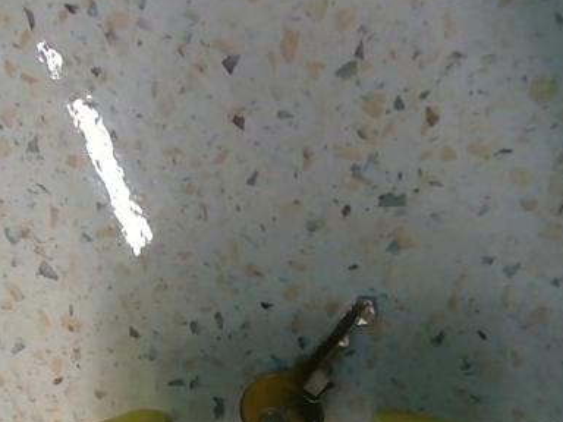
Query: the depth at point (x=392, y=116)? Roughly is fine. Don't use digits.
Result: Eight centimetres
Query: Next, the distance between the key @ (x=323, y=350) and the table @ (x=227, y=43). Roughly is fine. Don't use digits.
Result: Five centimetres
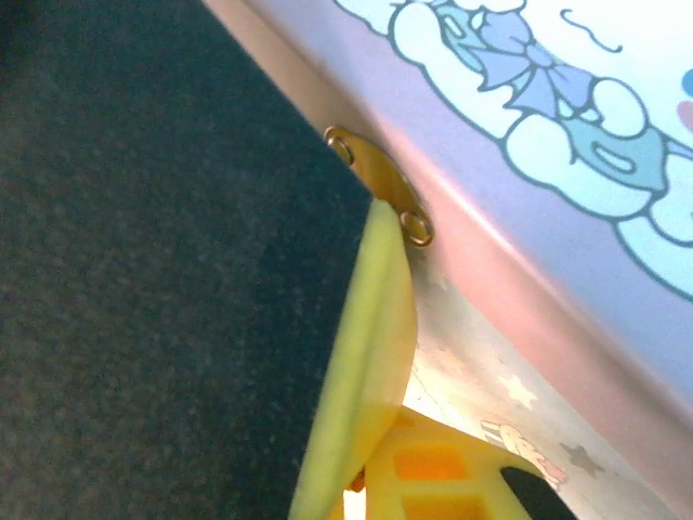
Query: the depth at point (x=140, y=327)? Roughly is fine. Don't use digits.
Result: Three centimetres
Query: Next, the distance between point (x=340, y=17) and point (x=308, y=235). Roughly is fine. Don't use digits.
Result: Five centimetres
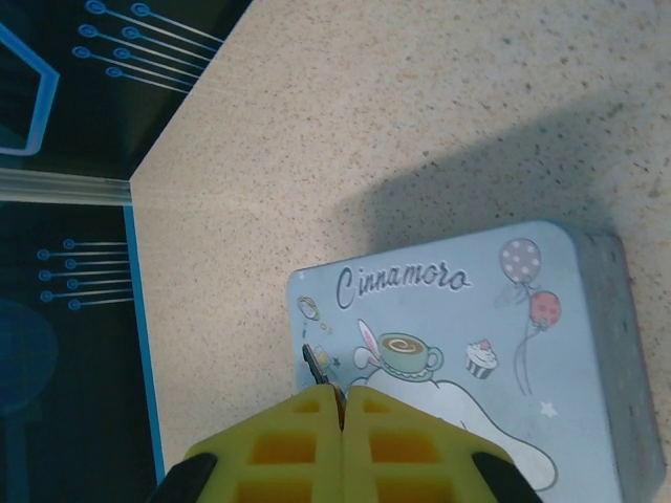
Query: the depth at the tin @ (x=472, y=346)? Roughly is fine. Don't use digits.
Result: Seventeen centimetres
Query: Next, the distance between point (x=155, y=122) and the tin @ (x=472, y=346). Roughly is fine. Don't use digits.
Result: Sixty-two centimetres
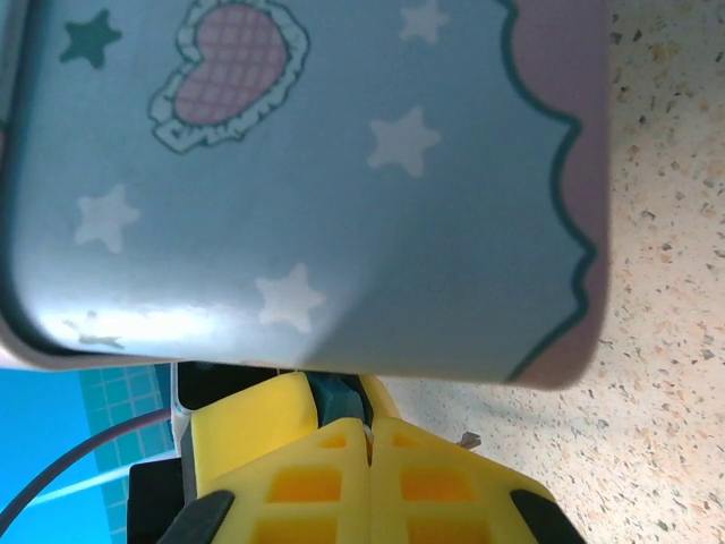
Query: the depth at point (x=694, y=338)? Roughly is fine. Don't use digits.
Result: Thirteen centimetres
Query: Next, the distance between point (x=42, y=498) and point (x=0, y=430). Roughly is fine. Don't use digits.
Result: Twelve centimetres
